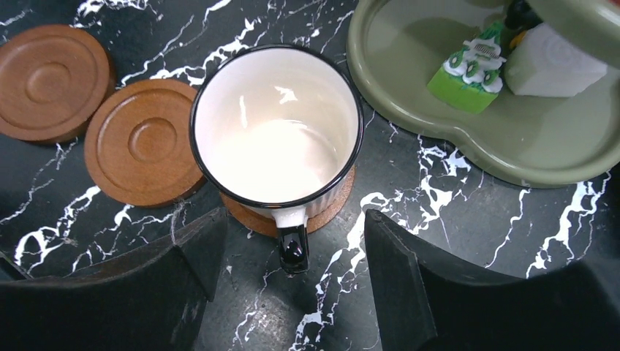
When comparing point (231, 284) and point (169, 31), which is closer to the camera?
point (231, 284)

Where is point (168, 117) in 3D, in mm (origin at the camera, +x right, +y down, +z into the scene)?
(-118, -51, 262)

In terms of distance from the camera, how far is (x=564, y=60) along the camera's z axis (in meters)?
0.24

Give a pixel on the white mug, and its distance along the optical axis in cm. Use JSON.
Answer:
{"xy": [276, 131], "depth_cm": 19.1}

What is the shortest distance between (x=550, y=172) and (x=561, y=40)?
101mm

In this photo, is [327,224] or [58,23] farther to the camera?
[58,23]

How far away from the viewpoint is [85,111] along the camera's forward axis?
26.3 centimetres

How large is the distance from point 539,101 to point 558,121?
0.89 inches

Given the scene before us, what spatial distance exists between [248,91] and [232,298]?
0.505ft

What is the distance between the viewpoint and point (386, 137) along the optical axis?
0.875ft

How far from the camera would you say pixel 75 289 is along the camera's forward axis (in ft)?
0.17

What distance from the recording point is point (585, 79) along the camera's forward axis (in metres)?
0.24

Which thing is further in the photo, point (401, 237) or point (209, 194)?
point (209, 194)

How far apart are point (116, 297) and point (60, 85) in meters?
0.29

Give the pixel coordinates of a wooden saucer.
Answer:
(332, 208)

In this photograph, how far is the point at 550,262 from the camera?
242 millimetres

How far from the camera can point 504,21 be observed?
0.28m

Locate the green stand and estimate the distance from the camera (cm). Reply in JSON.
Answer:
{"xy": [439, 139], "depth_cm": 26.6}

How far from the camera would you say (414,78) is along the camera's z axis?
0.899 ft

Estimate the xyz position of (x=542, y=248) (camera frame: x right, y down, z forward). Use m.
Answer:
(0.181, 0.055, 0.245)
